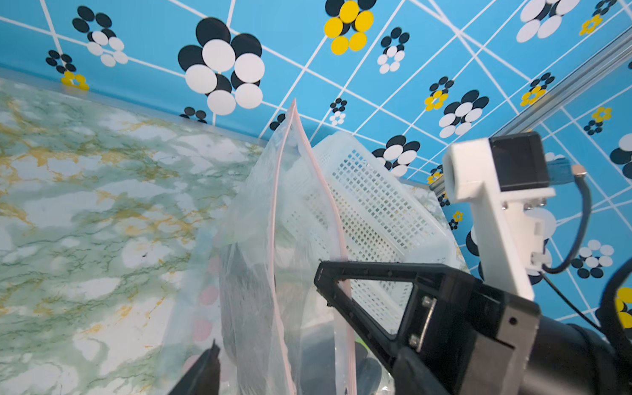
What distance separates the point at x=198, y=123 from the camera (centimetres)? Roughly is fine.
57 centimetres
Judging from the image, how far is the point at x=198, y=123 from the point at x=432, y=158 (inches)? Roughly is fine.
26 inches
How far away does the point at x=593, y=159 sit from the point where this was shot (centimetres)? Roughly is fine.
69 centimetres
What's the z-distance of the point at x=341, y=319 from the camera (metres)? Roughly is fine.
0.19 metres
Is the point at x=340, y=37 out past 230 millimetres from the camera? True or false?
True
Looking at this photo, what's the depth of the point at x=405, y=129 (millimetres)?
748 millimetres
